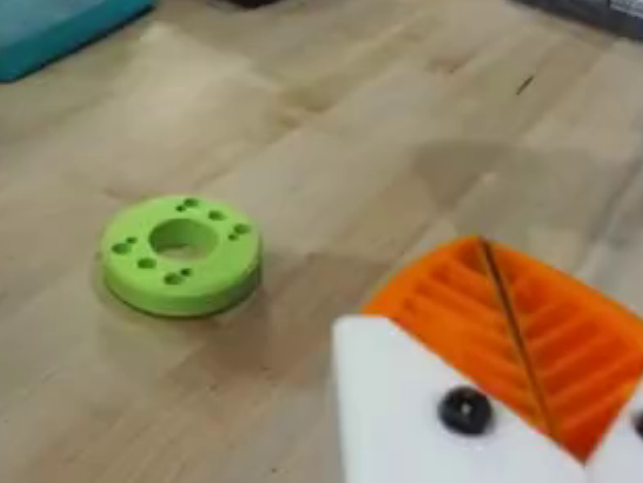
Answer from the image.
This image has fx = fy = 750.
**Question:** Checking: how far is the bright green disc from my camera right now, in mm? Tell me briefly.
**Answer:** That's 437 mm.

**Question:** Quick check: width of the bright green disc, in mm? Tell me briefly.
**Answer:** About 84 mm across.

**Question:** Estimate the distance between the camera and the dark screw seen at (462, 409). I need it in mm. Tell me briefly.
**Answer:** 111 mm, roughly.

